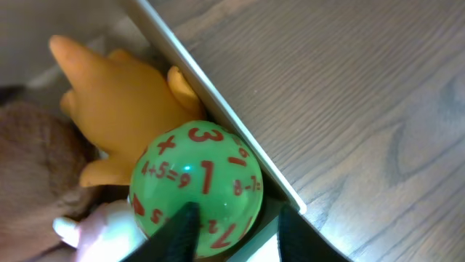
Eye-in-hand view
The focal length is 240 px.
If a vertical line through the gripper splits the frame and I delete the piece holding the yellow toy, is it the right or left piece that gets deleted?
1: left 2: right
=> 1
After rotating the image a quarter turn to the left, would the brown plush sit above or below the yellow toy?
1: above 2: below
=> 2
Which of left or right would make the claim 'the brown plush isn't on the gripper's ___' a lie, judging by the camera view?
1: right 2: left
=> 2
